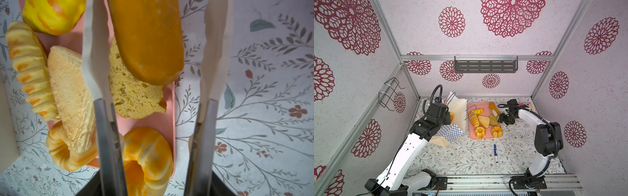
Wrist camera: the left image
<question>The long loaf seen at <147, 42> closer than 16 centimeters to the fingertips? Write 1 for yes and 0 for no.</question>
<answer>1</answer>
